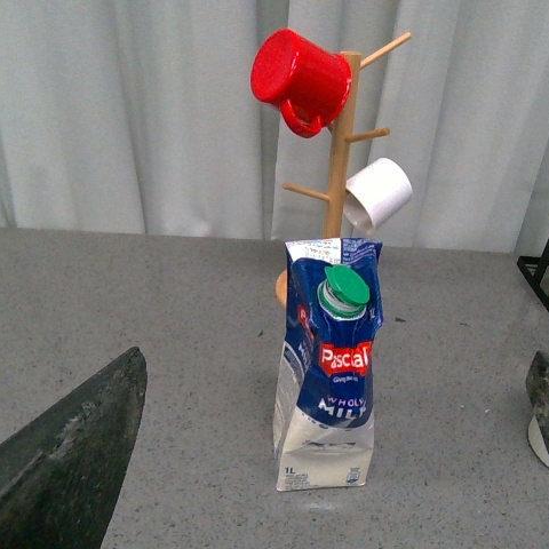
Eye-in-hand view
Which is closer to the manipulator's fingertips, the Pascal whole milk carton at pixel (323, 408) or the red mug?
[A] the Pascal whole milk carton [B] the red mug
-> A
